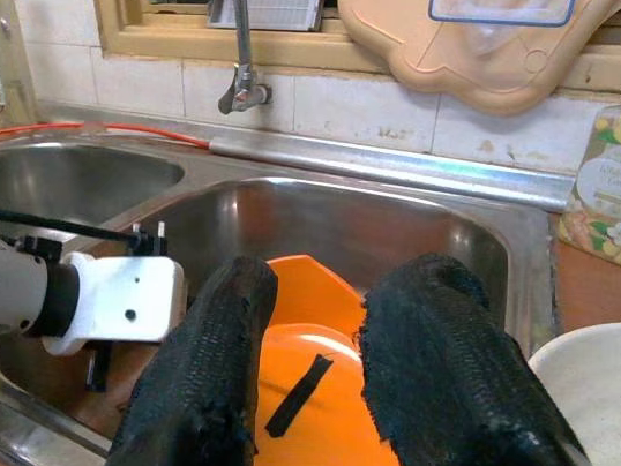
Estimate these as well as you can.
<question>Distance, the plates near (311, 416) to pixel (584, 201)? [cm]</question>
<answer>They're about 29.8 cm apart.</answer>
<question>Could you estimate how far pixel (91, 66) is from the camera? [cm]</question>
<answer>Its depth is about 73.4 cm.</answer>
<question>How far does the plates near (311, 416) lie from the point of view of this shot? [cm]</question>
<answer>Around 39.8 cm.</answer>
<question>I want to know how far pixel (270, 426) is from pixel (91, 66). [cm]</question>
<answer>They're about 64.2 cm apart.</answer>
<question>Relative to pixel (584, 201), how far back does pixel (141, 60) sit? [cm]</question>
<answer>by 29.7 cm</answer>
